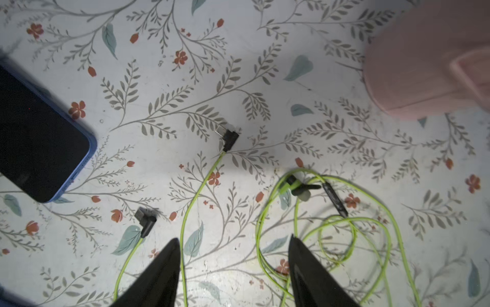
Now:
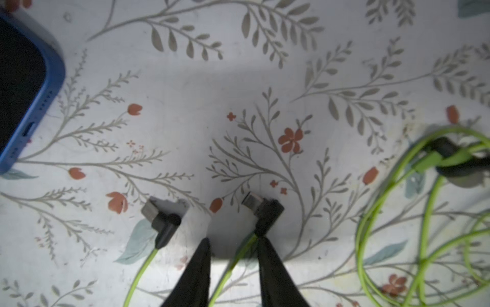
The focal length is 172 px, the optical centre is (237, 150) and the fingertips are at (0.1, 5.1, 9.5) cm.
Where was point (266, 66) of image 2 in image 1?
[198, 141]
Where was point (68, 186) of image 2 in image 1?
[90, 206]
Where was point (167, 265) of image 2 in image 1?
[143, 255]
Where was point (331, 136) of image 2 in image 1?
[235, 175]
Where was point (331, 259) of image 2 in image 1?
[242, 249]
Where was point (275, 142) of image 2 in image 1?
[205, 179]
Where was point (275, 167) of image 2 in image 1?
[206, 193]
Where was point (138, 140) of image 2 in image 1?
[131, 180]
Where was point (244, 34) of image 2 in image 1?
[187, 126]
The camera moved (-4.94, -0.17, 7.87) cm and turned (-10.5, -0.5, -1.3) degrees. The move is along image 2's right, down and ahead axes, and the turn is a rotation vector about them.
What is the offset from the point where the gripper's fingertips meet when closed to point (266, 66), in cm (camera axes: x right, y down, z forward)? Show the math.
Match in image 1: (198, 141)
Lens distortion: small
With the camera's turn undone = (198, 141) rotated by (10.5, 0.5, 1.3) degrees = (199, 108)
Disparity in x = 199 - 266 = -67 px
Pixels from centre = 199 - 237 = -38 px
Depth = (focal length · move right - pixels from centre · move ahead) / disparity = (172 · (-4.94) - (-38) · 7.87) / (-67) = (-849.68 - (-299.06)) / (-67) = -550.62 / (-67) = 8.2 cm
Right of the camera ≈ 1.4 cm
Down from the camera ≈ -3.7 cm
Offset = (right, down, depth) - fingertips = (1.4, -3.7, 8.2) - (0.1, 5.1, 9.5) = (1.3, -8.8, -1.3) cm
Between the fingers? no
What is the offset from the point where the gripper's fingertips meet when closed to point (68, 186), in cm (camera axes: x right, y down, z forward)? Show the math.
Match in image 1: (90, 206)
Lens distortion: small
With the camera's turn undone = (90, 206) rotated by (10.5, 0.5, 1.3) degrees = (97, 169)
Disparity in x = 97 - 68 = 29 px
Pixels from centre = 97 - 237 = -140 px
Depth = (focal length · move right - pixels from centre · move ahead) / disparity = (172 · (-4.94) - (-140) · 7.87) / 29 = (-849.68 - (-1101.8)) / 29 = 252.12 / 29 = 8.7 cm
Right of the camera = (x - centre x) · depth / focal length = (68 - 237) · 8.7 / 172 = -8.5 cm
Down from the camera = (y - centre y) · depth / focal length = (186 - 150) · 8.7 / 172 = 1.8 cm
Offset = (right, down, depth) - fingertips = (-8.5, 1.8, 8.7) - (0.1, 5.1, 9.5) = (-8.6, -3.3, -0.8) cm
Between the fingers? no
